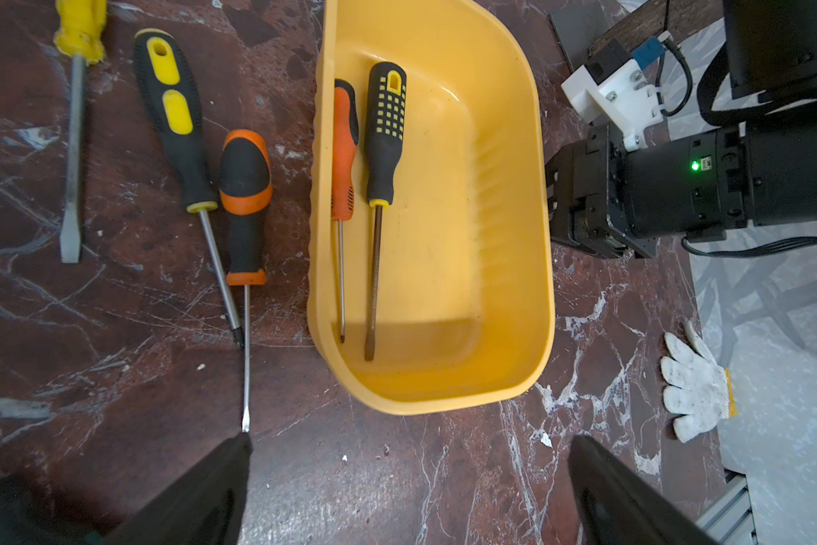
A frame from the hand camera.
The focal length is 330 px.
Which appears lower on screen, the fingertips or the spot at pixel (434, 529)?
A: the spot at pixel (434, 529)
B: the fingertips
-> A: the spot at pixel (434, 529)
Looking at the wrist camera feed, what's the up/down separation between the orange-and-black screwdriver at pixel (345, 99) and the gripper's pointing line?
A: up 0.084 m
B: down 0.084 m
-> A: up 0.084 m
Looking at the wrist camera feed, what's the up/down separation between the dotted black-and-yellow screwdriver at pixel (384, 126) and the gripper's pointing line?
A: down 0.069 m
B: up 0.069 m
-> B: up 0.069 m
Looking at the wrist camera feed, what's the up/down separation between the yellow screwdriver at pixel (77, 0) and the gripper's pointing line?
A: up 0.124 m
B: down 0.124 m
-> A: up 0.124 m
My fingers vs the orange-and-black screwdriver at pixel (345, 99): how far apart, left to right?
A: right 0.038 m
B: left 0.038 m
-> B: left 0.038 m
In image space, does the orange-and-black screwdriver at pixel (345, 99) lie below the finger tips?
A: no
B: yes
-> A: no
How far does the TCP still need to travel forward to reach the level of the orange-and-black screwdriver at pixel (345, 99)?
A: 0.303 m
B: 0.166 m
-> B: 0.166 m
